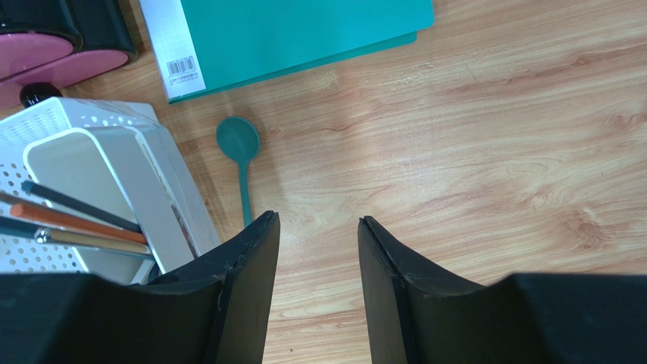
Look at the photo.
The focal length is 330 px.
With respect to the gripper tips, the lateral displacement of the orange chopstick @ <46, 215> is 104 mm left.
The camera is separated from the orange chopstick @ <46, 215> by 124 mm.
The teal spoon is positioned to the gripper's left.
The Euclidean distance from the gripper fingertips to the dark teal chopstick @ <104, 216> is 109 mm.
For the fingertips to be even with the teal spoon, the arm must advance 142 mm.
